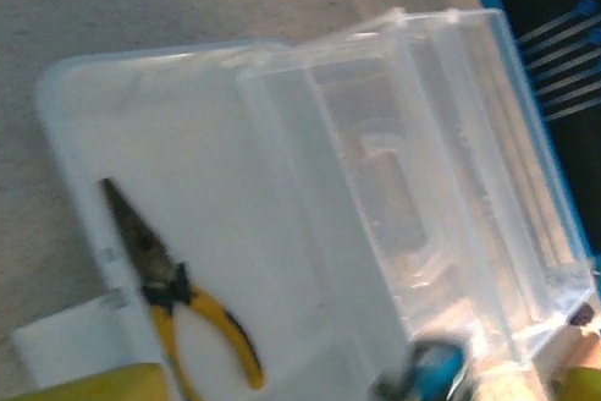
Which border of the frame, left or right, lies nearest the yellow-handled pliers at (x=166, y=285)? left
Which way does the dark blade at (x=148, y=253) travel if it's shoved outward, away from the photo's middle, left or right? left
